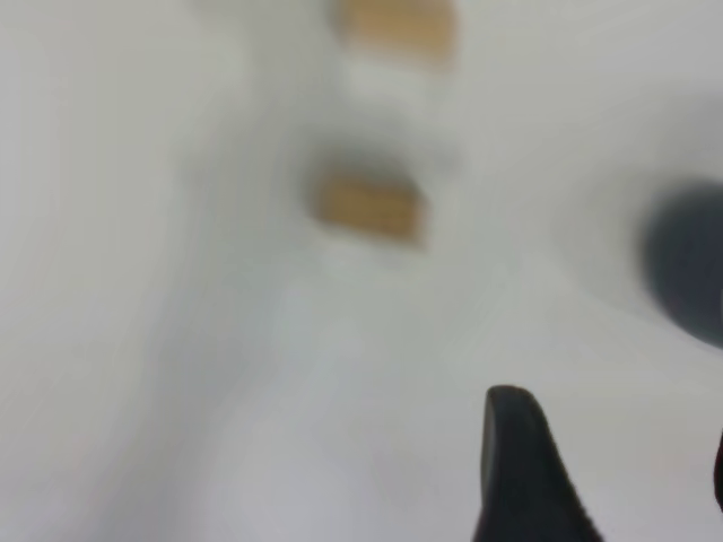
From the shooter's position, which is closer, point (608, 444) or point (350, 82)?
point (350, 82)

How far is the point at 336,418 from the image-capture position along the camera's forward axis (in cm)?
45.5

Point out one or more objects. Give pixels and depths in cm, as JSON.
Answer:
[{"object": "cup", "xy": [689, 265], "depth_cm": 45.4}]

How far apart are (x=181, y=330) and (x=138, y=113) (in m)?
0.132

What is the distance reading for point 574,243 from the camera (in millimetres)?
443

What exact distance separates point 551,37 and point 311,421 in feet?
0.922

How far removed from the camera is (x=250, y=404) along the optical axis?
447 mm

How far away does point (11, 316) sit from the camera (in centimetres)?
41.9

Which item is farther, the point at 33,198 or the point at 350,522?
the point at 350,522

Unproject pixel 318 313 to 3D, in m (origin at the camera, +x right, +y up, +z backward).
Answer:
(-0.032, -0.022, -0.438)

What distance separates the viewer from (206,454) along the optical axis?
452 millimetres

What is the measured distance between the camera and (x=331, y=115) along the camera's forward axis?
1.343 feet

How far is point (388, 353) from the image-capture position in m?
0.449

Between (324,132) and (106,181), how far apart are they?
0.130 meters

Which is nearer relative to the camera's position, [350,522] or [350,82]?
[350,82]

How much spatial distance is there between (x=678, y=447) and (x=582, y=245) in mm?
163

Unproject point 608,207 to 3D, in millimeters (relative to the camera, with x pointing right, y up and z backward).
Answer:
(151, 46, -440)

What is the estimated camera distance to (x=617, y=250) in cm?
44.7
